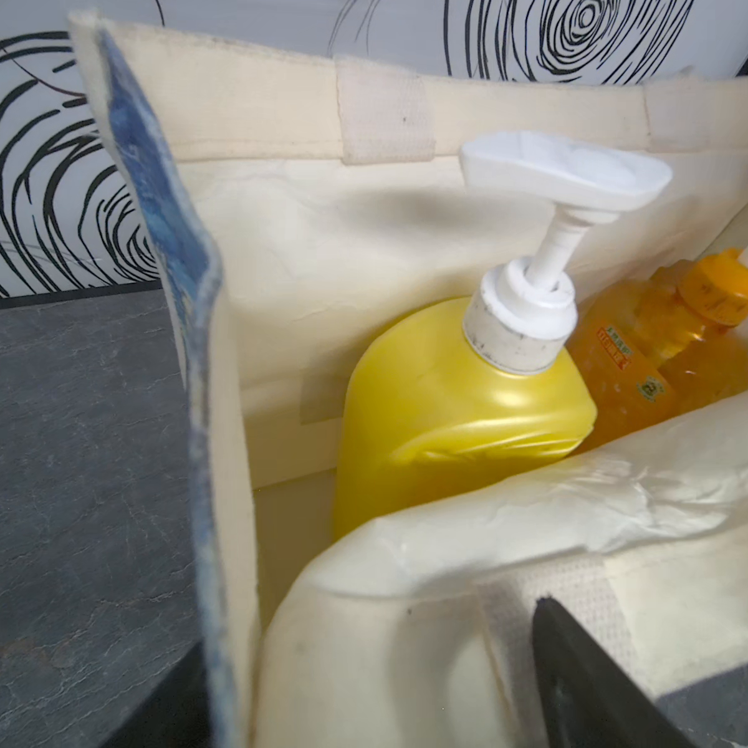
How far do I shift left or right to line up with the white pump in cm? right 5.0cm
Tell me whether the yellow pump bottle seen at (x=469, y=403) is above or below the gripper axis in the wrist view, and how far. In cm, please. up 1.3cm
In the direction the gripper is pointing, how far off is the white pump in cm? 4.9cm
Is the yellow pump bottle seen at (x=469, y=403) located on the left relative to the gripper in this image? no
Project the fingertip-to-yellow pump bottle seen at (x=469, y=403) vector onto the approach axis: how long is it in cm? 6.8cm
